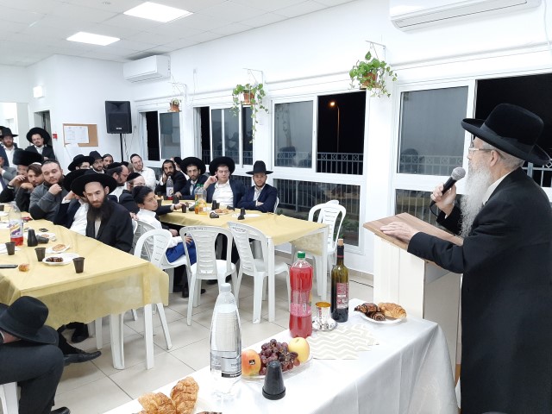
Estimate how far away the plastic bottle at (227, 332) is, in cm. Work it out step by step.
Endpoints: (225, 282), (225, 396)
Actual size ≈ 33.4 cm
Apparent size = 396 − 282 = 114 px
Focal length ≈ 410 px
Distance from the camera = focal length × actual size ÷ apparent size = 410 × 33.4 ÷ 114 = 120.1 cm
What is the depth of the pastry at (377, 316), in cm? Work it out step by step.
Endpoints: (367, 316), (385, 316)
Actual size ≈ 7.6 cm
Apparent size = 385 − 367 = 18 px
Distance from the camera = focal length × actual size ÷ apparent size = 410 × 7.6 ÷ 18 = 173.1 cm
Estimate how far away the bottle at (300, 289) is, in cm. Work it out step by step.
Endpoints: (301, 251), (300, 337)
Actual size ≈ 33.1 cm
Apparent size = √((301 − 300)² + (337 − 251)²) = 86 px
Distance from the camera = focal length × actual size ÷ apparent size = 410 × 33.1 ÷ 86 = 157.8 cm
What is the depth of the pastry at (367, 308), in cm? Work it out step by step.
Endpoints: (354, 308), (378, 308)
Actual size ≈ 10.6 cm
Apparent size = 378 − 354 = 24 px
Distance from the camera = focal length × actual size ÷ apparent size = 410 × 10.6 ÷ 24 = 181.1 cm
